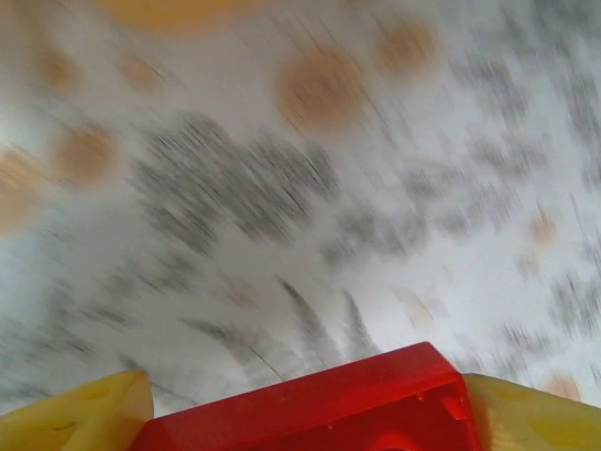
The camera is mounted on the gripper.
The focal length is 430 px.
What's the camera's distance to the point at <335, 338>? Reply in plain English. -> Approximately 6.9 inches.
Where along the depth axis is the point at <257, 183>, counting from the camera? Reply in plain English. -> It's roughly 7.2 inches from the lens.
Compute the depth of the point at <406, 201> in camera coordinates. Reply in plain English. -> 7.2 inches.
What depth would a depth sensor at the camera report for the point at <533, 72>? Reply in plain English. -> The point at <533, 72> sits about 7.4 inches away.
What's the 3D distance the point at <449, 301> to the point at <533, 72>? Reply in plain English. -> I'd say 4.2 inches.
